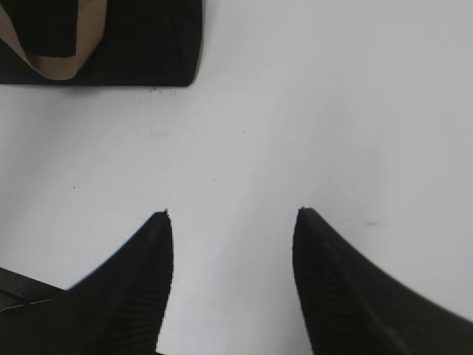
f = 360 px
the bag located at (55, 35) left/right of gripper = left
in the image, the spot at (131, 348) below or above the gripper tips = below
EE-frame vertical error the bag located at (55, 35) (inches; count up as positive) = +1.5
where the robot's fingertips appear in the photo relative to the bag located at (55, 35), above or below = below
